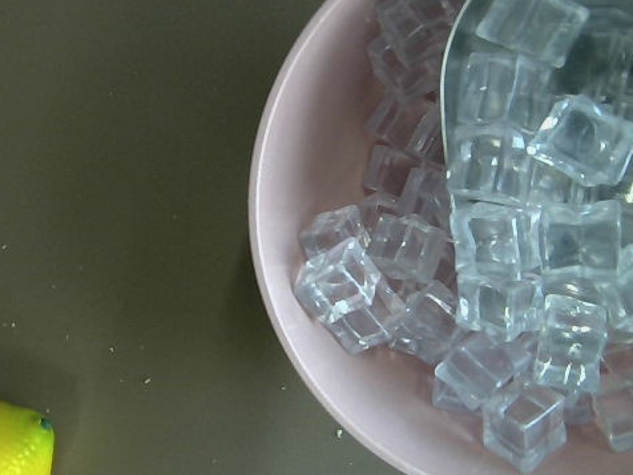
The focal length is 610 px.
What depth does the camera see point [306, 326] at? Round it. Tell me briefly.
The estimated depth of point [306, 326] from the camera is 23 cm.
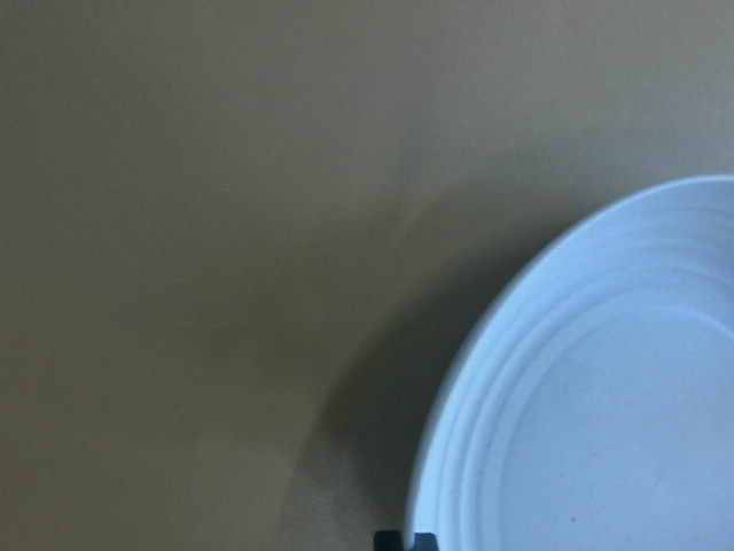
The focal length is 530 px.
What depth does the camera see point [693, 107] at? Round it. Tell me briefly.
The estimated depth of point [693, 107] from the camera is 20 cm.
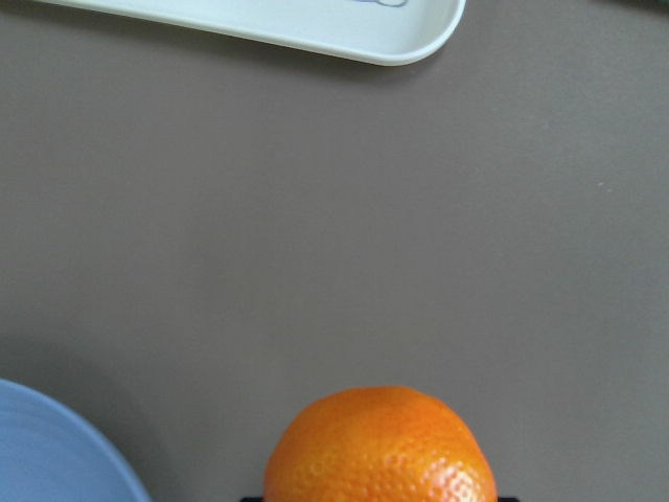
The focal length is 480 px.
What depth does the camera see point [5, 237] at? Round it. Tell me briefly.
The estimated depth of point [5, 237] from the camera is 27 cm.
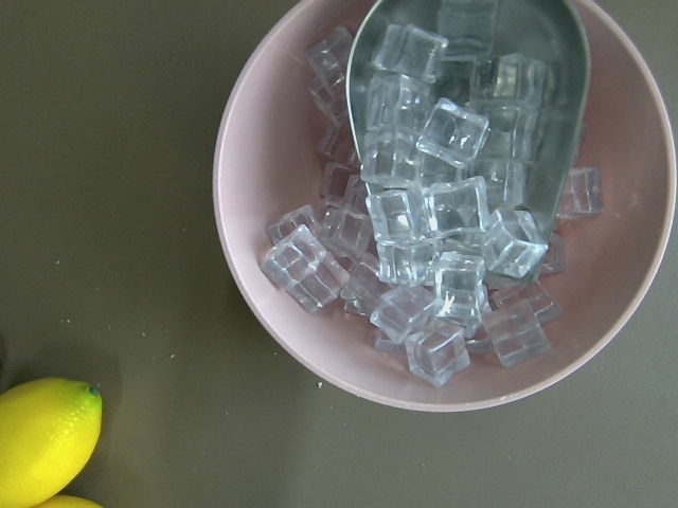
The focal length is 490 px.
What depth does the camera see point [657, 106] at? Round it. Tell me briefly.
The estimated depth of point [657, 106] from the camera is 21 cm.
